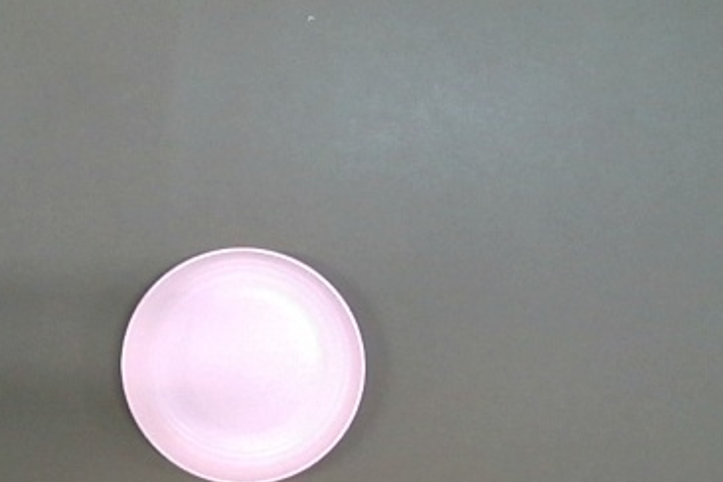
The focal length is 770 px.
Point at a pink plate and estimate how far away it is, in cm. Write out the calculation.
Position in the image: (243, 354)
Edges: (159, 281), (329, 451)
Apparent size = √((329 - 159)² + (451 - 281)²) = 240 px
Physical size ≈ 19.8 cm
Distance from the camera = focal length · physical size / apparent size = 770 · 19.8 / 240 = 63.5 cm
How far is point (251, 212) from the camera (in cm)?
62.5
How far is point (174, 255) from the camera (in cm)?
63.1
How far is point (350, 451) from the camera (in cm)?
65.6
